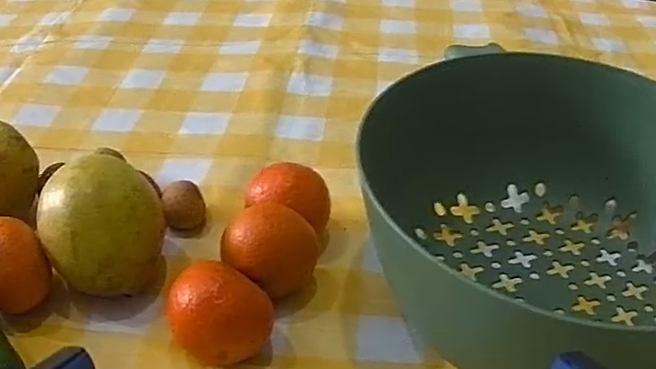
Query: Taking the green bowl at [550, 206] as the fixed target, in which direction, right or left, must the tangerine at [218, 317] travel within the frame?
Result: right
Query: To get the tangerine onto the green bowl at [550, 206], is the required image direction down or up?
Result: up
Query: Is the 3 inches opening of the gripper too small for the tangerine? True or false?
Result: false
